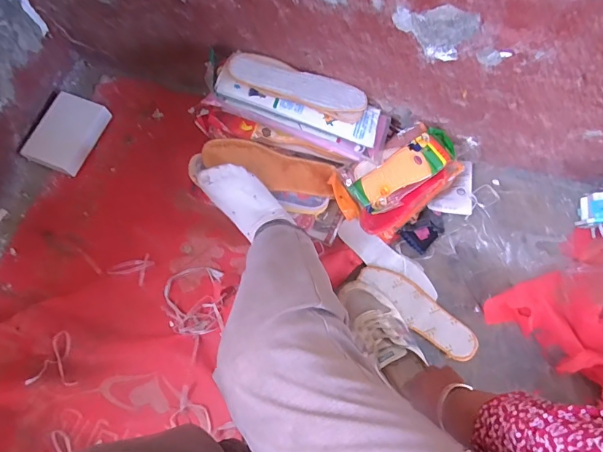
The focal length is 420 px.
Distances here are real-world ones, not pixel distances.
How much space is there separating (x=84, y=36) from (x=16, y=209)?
36.5 centimetres

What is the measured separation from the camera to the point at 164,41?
79.5 centimetres

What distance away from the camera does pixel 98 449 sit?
40.4cm

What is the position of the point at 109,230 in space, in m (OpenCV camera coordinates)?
(-0.362, 0.009, 0.811)

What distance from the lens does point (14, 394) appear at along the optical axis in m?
0.713

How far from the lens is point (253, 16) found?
2.158 ft

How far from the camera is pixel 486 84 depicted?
25.18 inches

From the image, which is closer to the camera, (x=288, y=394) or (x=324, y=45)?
(x=288, y=394)

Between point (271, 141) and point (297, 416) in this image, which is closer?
point (297, 416)

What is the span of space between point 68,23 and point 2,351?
614 mm

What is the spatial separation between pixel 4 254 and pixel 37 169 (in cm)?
17.8

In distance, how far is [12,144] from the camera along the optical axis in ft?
2.734

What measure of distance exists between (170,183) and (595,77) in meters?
0.730

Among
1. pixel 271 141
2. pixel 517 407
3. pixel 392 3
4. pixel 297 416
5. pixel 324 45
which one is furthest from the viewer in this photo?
pixel 271 141

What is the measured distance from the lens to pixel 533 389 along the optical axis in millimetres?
691

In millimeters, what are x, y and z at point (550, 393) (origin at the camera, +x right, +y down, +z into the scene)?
(424, 284, 689)

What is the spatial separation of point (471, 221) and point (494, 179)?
0.396 ft

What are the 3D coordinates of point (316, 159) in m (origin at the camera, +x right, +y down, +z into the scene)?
(0.029, -0.126, 0.788)

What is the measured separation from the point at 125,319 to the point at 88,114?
1.396ft

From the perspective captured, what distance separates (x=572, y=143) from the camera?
0.701 meters

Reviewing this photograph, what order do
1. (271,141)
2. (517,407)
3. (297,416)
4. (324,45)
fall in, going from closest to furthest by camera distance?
(297,416), (517,407), (324,45), (271,141)

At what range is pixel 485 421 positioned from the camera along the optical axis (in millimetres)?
426

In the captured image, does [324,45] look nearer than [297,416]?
No
